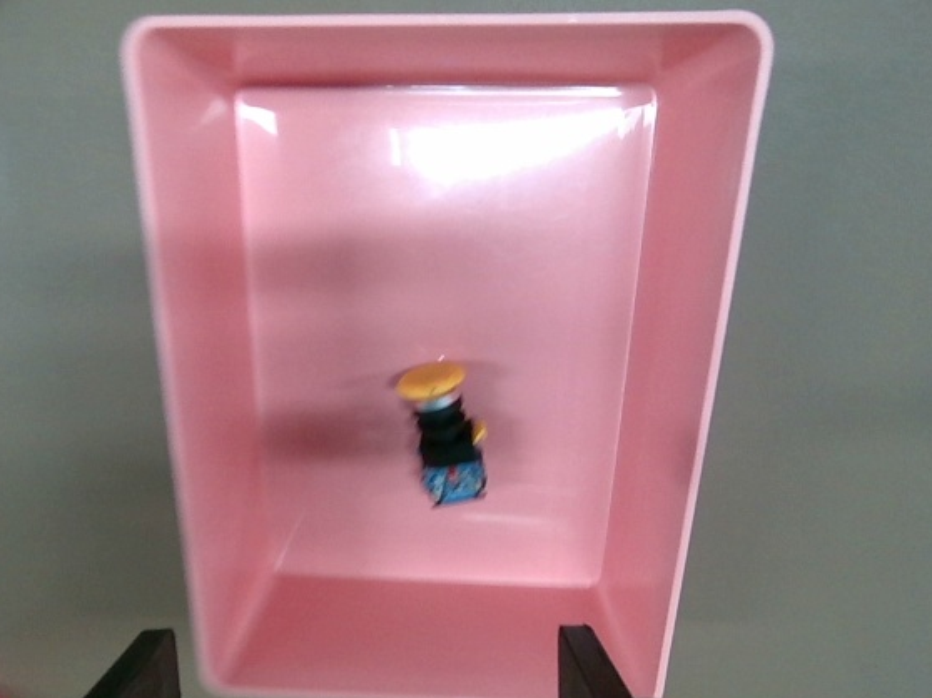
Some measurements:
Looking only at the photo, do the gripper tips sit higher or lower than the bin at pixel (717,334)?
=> lower
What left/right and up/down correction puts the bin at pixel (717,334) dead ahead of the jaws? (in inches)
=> 5.5 to the right and 3.0 up
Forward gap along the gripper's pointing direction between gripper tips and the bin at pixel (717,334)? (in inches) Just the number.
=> 4.5
